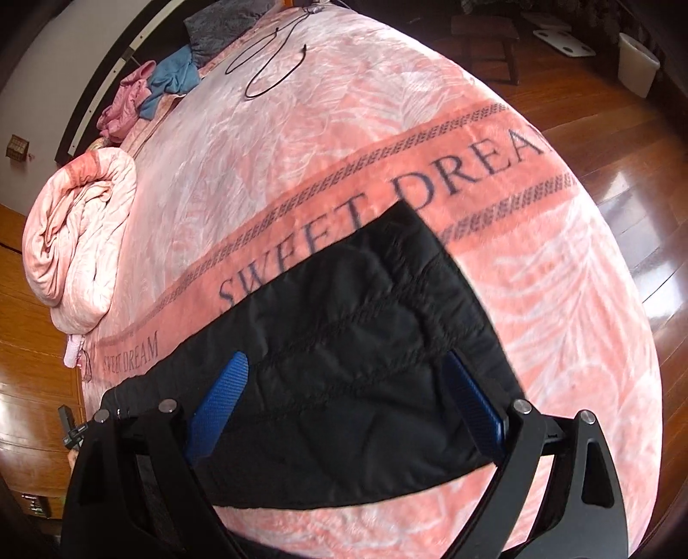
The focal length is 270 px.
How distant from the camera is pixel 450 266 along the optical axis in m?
0.168

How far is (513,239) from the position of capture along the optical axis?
167 mm

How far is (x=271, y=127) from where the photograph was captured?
32.0 cm

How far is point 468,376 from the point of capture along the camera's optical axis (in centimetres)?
8.6

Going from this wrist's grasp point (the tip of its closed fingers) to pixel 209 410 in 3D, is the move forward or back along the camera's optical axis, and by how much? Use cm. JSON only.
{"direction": "back", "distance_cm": 5.5}

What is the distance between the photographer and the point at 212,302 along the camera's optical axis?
0.278 metres

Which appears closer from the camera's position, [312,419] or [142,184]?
[312,419]

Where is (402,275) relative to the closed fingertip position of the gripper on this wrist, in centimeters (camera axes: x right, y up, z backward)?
(3.9, 4.0, -5.1)

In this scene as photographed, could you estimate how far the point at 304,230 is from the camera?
9.55 inches

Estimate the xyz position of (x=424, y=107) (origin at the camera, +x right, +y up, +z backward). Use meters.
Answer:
(0.085, 0.187, -0.230)

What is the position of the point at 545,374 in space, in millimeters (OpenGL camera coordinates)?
(137, -64, -134)

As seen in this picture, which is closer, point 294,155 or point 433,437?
point 433,437

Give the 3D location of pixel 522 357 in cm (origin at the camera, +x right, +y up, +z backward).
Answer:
(12.0, -5.2, -14.4)

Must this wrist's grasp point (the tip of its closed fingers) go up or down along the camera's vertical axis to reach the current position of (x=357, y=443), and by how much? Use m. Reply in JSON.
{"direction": "down", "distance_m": 0.078}

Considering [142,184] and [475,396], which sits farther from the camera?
[142,184]

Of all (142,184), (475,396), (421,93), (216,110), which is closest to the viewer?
(475,396)

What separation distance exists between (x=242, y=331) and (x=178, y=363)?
126mm

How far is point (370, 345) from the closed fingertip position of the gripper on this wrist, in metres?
0.051

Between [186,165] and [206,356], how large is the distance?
16.02 inches

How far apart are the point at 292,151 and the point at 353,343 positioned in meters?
0.233

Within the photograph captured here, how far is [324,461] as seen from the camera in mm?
166

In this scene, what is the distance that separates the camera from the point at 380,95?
0.259m

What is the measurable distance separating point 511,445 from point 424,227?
0.160 metres

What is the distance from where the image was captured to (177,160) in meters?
0.476

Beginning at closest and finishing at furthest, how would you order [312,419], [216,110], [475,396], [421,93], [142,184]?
[475,396] < [312,419] < [421,93] < [216,110] < [142,184]

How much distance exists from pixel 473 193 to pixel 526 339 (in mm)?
120

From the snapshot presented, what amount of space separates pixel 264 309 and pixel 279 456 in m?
0.129
